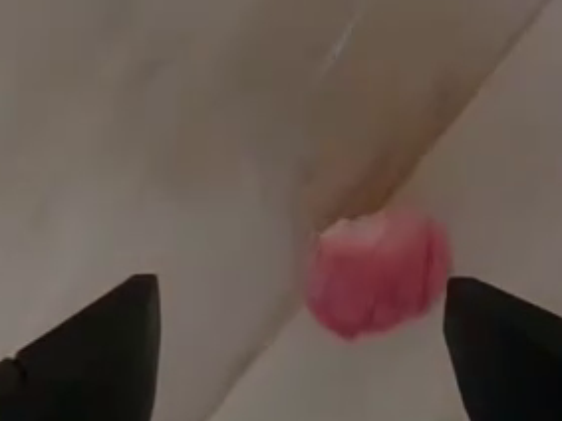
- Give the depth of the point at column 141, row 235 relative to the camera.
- 135 millimeters.
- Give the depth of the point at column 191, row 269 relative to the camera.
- 139 millimeters.
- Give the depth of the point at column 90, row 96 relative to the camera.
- 123 millimeters.
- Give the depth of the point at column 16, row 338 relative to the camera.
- 144 millimeters.
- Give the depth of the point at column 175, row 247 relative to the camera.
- 136 millimeters.
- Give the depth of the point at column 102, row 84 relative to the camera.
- 122 millimeters.
